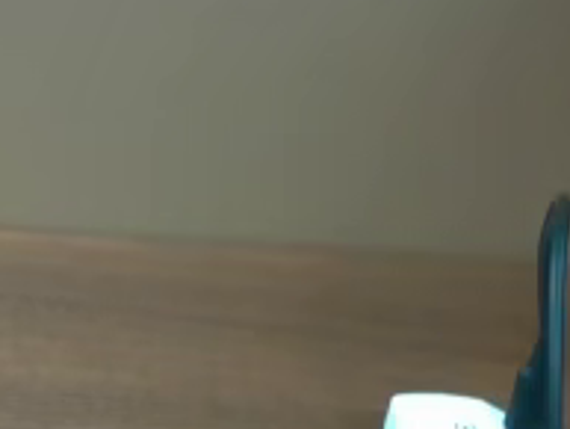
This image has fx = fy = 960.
What's the distance from my viewpoint to the surface at column 376, row 155?
=> About 25 in.
Less than 10 in from the camera: is that where the surface at column 317, row 406 is?
=> no
How far is it from the surface at column 296, row 418 over to the surface at column 485, row 347?
=> I'd say 6 in.
Say the depth of the surface at column 296, row 418.
=> 18 in from the camera.
How far from the camera would you say the surface at column 140, row 276 is?
=> Roughly 23 in from the viewpoint.
Which is at a greater distance from the camera, the surface at column 231, row 392 or the surface at column 485, row 347?
=> That's the surface at column 485, row 347.
